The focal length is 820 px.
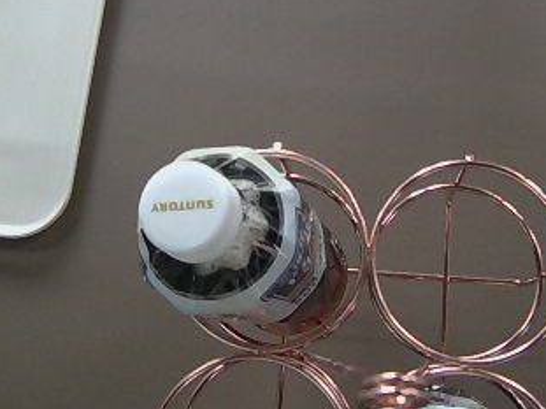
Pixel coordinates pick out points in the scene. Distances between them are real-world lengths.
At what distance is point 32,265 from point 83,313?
46 millimetres

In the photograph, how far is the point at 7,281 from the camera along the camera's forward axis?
0.544 metres

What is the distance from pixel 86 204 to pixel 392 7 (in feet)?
0.822

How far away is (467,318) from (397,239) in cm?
6.7

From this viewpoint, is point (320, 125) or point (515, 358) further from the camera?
point (320, 125)

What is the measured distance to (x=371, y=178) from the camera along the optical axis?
546mm

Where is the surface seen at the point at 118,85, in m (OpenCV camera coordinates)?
(-0.106, -0.083, 0.566)

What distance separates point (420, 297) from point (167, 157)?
0.192 meters

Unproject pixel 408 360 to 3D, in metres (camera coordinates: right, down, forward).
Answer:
(0.086, 0.099, 0.523)

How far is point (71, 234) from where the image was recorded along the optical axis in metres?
0.548

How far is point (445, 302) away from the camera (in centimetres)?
52.5

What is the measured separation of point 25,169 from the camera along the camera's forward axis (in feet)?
1.823

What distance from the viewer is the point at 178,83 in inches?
22.22

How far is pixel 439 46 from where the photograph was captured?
56.1 cm

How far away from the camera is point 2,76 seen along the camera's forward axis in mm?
569

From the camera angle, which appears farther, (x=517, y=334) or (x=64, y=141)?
(x=64, y=141)

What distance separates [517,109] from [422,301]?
0.483 ft

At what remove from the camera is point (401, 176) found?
1.790 feet

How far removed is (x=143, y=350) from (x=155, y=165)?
0.393 feet

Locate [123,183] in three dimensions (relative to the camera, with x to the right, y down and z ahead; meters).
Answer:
(-0.099, -0.014, 0.553)
